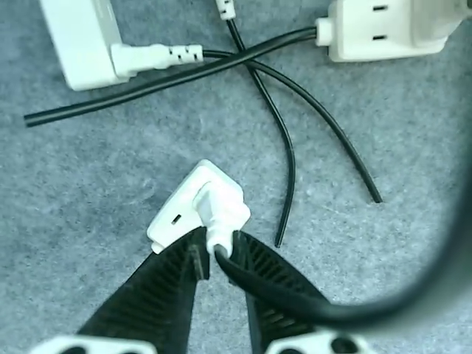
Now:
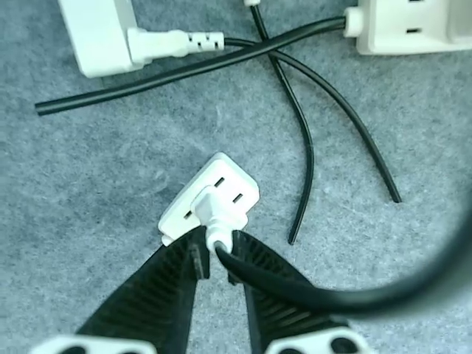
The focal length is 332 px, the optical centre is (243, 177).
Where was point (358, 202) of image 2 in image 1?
[340, 203]
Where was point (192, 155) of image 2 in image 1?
[178, 162]
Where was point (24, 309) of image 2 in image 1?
[19, 320]
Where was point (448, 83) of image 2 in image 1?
[420, 86]
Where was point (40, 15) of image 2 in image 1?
[31, 36]
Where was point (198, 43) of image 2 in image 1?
[178, 56]
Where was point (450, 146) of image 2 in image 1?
[427, 146]
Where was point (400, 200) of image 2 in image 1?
[381, 200]
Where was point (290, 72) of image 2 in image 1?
[267, 81]
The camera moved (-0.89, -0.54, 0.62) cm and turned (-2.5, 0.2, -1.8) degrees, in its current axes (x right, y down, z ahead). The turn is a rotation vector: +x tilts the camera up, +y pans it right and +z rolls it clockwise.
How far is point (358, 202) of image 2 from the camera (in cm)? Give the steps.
Same point in image 1: (340, 203)
Lens distortion: small
With the camera's turn undone = (340, 203) rotated by (2.5, -0.2, 1.8) degrees = (338, 191)
Parallax in x = 338 - 358 = -20 px
Pixels from centre = 338 - 243 = 95 px
Depth = (focal length × move right - pixels from centre × move ahead) / parallax = (332 × (-0.89) - 95 × 0.62) / (-20) = (-295.48 - 58.9) / (-20) = -354.38 / (-20) = 17.7 cm
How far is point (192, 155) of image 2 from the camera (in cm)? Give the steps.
Same point in image 1: (178, 162)
Lens distortion: small
With the camera's turn undone = (178, 162) rotated by (2.5, -0.2, 1.8) degrees = (177, 145)
Parallax in x = 177 - 192 = -15 px
Pixels from centre = 177 - 243 = -66 px
Depth = (focal length × move right - pixels from centre × move ahead) / parallax = (332 × (-0.89) - (-66) × 0.62) / (-15) = (-295.48 - (-40.92)) / (-15) = -254.56 / (-15) = 17.0 cm
